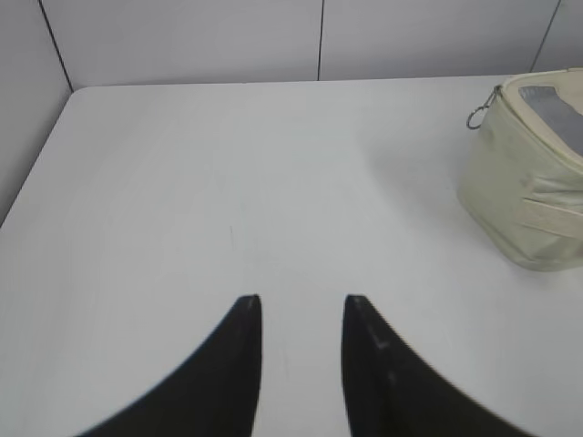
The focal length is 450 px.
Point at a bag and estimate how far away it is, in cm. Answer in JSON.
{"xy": [521, 186], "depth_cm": 41.4}
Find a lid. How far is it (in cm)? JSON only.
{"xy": [545, 100], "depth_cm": 41.9}
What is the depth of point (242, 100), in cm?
66.4
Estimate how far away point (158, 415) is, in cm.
6.6
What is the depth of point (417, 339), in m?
0.400
